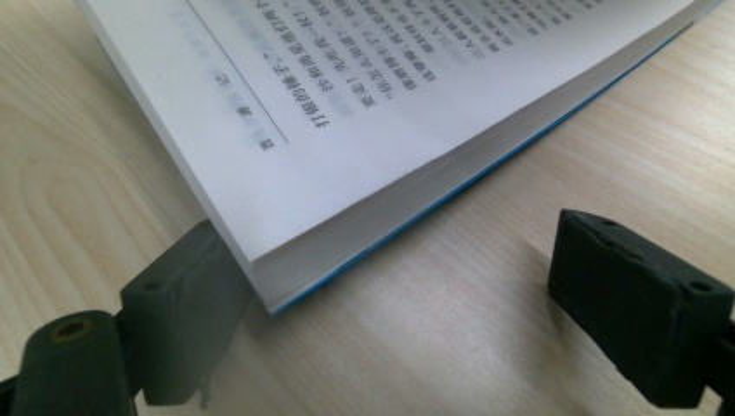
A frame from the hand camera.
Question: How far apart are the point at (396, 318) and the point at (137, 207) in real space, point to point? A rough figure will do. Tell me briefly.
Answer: 86 millimeters

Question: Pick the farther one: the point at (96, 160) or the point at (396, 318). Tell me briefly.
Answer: The point at (96, 160) sits farther back.

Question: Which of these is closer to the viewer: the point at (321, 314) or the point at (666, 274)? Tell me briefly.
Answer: The point at (666, 274) is nearer the lens.

